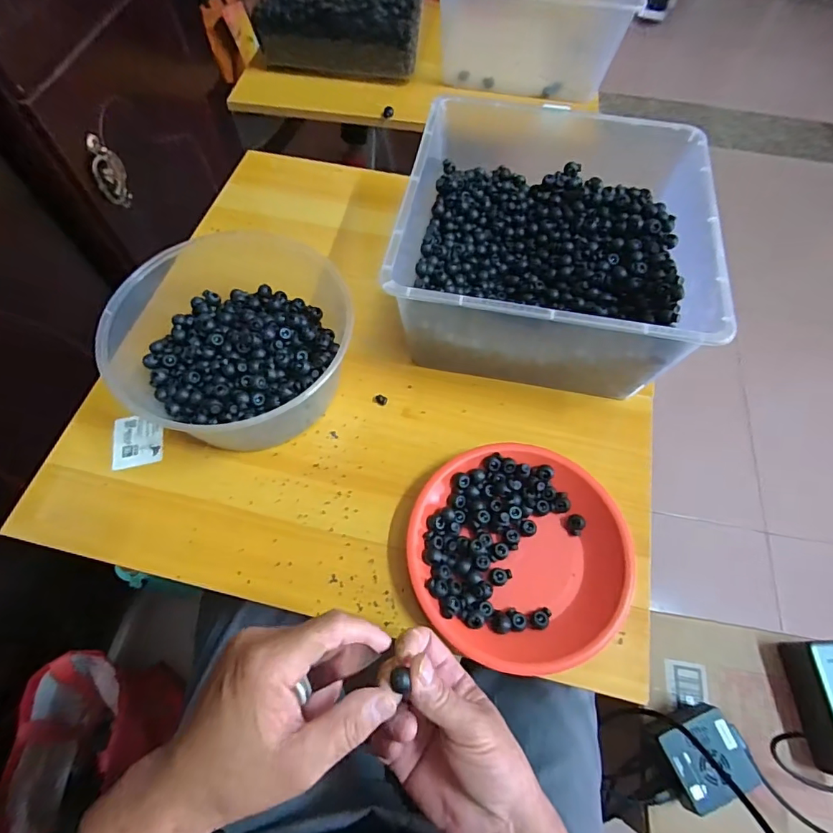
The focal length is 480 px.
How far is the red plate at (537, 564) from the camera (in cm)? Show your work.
Edge pixels: (519, 444), (519, 676)
True size ~ 21.2 cm
Size in the image = 676 - 444 = 232 px
Distance = focal length * true size / size in the image = 480 * 21.2 / 232 = 43.9 cm
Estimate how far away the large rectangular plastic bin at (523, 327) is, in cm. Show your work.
Edge pixels: (380, 271), (728, 271)
True size ~ 37.3 cm
Size in the image = 728 - 380 = 348 px
Distance = focal length * true size / size in the image = 480 * 37.3 / 348 = 51.4 cm
